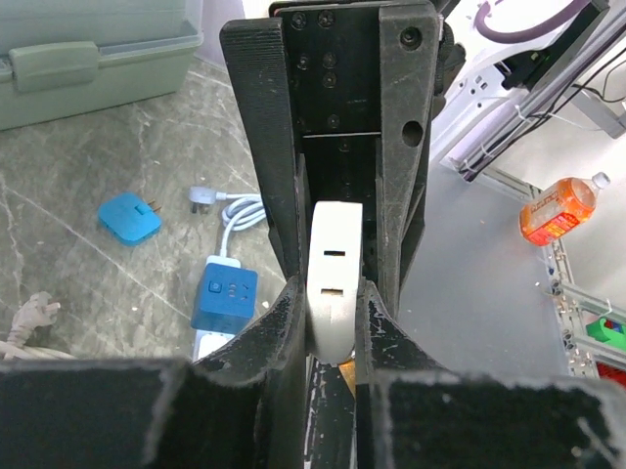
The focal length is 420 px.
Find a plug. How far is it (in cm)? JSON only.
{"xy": [128, 217], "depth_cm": 53.6}
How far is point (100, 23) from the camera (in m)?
0.506
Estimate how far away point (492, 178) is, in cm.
102.1
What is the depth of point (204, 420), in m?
0.044
